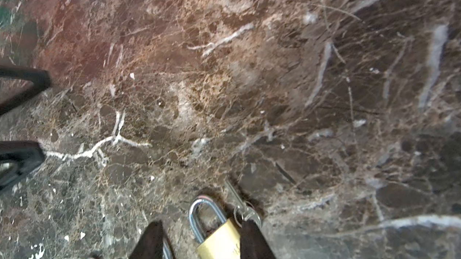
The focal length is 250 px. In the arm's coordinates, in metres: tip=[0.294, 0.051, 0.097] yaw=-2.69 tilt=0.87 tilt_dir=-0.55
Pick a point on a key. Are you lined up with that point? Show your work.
Key: pixel (231, 193)
Going straight down, the gripper lands at: (264, 200)
Error right in the picture ≈ -0.024 m
Error up in the picture ≈ 0.003 m
Picture right, in the arm's axes = (cos(yaw), sin(yaw)) = (cos(-2.69), sin(-2.69)) = (-0.900, -0.436)
Picture up, in the arm's axes = (-sin(yaw), cos(yaw)) = (0.436, -0.900)
Move = error right × picture right + error up × picture up = -0.024 × (-0.900, -0.436) + 0.003 × (0.436, -0.900) = (0.023, 0.008) m
Goal = tip + move = (0.294, 0.051) + (0.023, 0.008) = (0.317, 0.059) m
Distance to move = √(0.023² + 0.008²) = 0.024 m
Lined up (within 0.02 m)? 0.024 ≥ 0.02, so no
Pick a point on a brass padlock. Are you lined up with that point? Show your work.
Brass padlock: pixel (217, 249)
Going straight down, the gripper lands at: (264, 200)
Error right in the picture ≈ -0.033 m
Error up in the picture ≈ -0.031 m
Picture right, in the arm's axes = (cos(yaw), sin(yaw)) = (cos(-2.69), sin(-2.69)) = (-0.900, -0.436)
Picture up, in the arm's axes = (-sin(yaw), cos(yaw)) = (0.436, -0.900)
Move = error right × picture right + error up × picture up = -0.033 × (-0.900, -0.436) + (-0.031) × (0.436, -0.900) = (0.016, 0.042) m
Goal = tip + move = (0.294, 0.051) + (0.016, 0.042) = (0.310, 0.093) m
Distance to move = √(0.016² + 0.042²) = 0.045 m
Lined up (within 0.02 m)? 0.045 ≥ 0.02, so no
